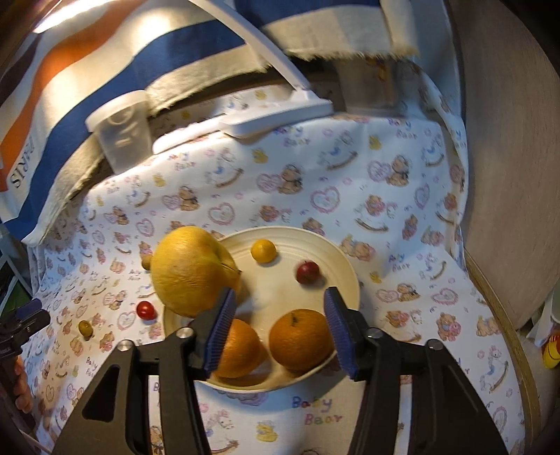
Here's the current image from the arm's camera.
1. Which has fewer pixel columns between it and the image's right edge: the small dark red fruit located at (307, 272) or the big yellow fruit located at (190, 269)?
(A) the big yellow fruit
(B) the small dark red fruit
B
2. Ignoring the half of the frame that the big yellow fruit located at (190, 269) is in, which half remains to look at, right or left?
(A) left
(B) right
B
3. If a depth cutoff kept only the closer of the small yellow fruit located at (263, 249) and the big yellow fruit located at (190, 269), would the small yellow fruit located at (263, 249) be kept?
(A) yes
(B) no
B
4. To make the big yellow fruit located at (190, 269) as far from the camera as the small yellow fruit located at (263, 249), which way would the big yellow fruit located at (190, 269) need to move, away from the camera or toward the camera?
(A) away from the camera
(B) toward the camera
A
